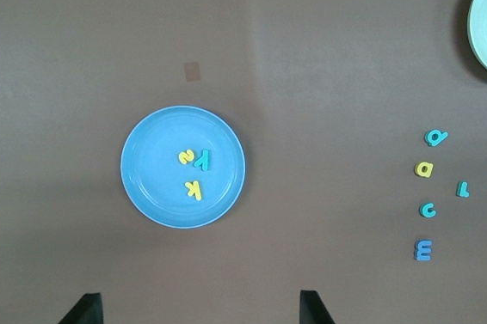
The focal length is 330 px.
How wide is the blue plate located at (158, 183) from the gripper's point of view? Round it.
8 inches
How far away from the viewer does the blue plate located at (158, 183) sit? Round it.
22 inches
